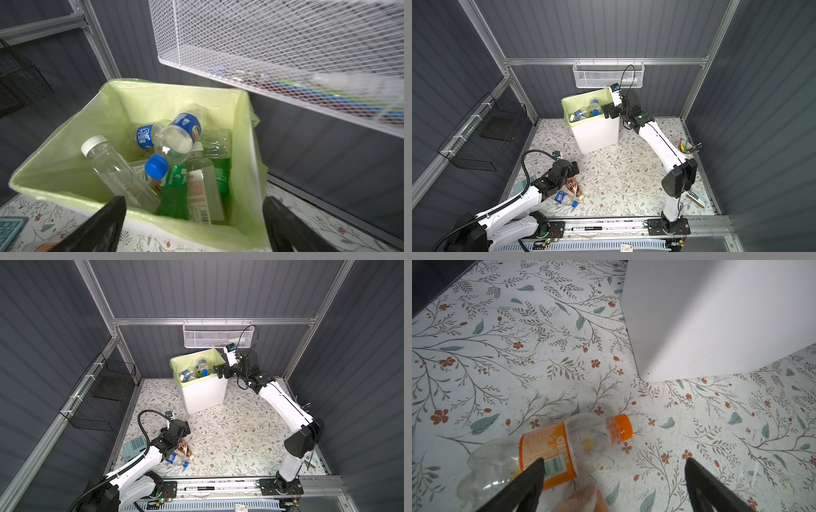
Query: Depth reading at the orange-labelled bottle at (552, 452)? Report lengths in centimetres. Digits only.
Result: 12.9
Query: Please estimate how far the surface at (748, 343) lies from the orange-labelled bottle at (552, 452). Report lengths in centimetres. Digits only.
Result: 25.8
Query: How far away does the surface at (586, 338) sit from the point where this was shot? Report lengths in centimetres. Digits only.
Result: 26.2
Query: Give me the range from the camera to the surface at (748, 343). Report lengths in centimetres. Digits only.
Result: 18.1
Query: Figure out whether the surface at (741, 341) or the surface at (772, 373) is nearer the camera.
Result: surface at (741, 341)
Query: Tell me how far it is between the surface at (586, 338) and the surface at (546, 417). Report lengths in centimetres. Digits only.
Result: 14.5
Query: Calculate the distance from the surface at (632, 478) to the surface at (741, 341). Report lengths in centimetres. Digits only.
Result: 21.1
